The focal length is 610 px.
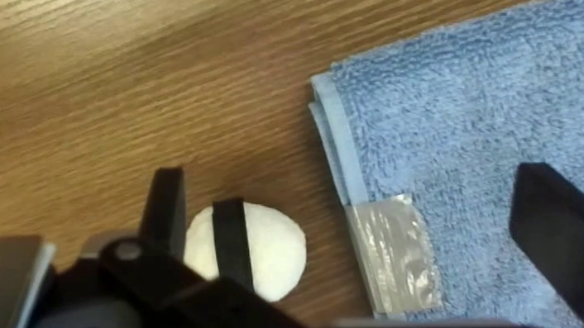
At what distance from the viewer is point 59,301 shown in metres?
0.11

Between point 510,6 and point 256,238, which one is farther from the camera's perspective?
point 510,6

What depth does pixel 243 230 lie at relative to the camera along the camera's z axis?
0.783 feet

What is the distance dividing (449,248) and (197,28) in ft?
0.46

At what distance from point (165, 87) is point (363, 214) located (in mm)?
100

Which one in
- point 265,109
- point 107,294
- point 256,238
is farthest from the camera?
point 265,109

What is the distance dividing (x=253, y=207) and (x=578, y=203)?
141 mm

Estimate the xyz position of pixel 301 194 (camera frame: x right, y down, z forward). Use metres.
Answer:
(0.004, 0.013, 0.274)

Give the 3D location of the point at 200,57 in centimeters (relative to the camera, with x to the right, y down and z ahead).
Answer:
(-4.0, -4.7, 26.0)

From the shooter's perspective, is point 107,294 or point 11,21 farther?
point 11,21

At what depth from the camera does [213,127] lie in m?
0.27

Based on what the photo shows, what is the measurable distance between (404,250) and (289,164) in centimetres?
6.0

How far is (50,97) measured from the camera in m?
0.26

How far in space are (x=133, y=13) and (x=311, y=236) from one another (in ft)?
0.41

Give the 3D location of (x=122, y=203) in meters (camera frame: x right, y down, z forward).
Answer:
(-0.076, 0.018, 0.268)

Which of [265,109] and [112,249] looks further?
[265,109]

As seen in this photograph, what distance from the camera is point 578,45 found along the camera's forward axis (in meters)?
0.24

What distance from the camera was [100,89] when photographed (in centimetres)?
25.8

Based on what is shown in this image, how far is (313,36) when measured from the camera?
262 millimetres

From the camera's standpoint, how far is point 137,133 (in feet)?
0.86

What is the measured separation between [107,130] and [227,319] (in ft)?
0.62

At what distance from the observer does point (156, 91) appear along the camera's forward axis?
10.25 inches

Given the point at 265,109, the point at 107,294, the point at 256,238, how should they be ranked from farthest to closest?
the point at 265,109 → the point at 256,238 → the point at 107,294
